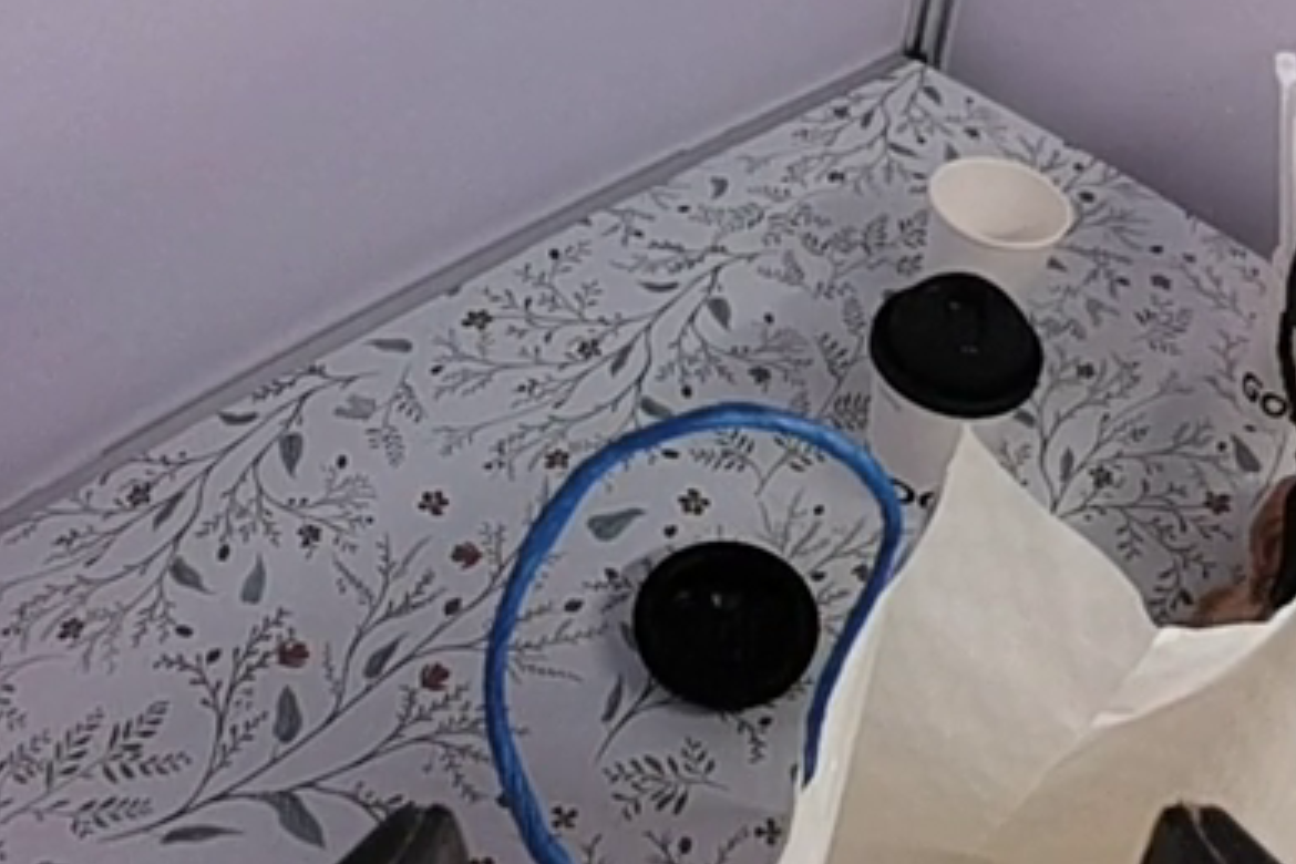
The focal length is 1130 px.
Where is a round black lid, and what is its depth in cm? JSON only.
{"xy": [729, 619], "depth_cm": 54.8}
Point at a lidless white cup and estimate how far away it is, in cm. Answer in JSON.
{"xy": [995, 227], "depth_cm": 68.7}
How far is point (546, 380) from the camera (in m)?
0.665
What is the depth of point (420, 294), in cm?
70.6
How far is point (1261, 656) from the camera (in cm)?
27.5
